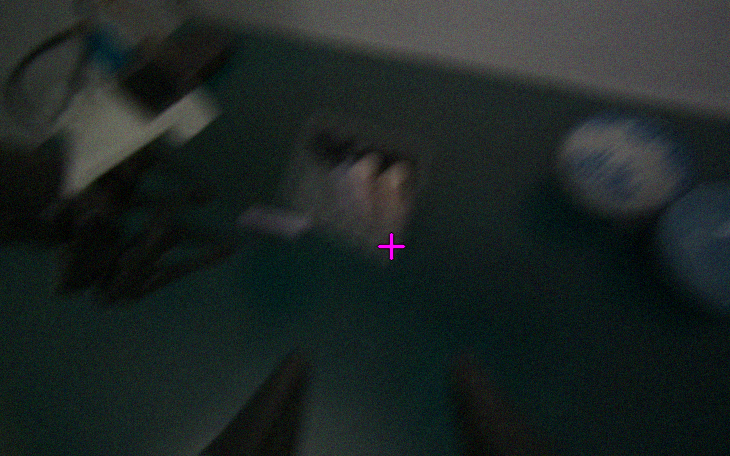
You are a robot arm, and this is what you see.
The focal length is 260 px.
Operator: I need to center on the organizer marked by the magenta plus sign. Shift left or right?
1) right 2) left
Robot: 1)
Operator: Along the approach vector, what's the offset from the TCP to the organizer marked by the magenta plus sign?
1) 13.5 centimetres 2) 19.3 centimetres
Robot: 2)
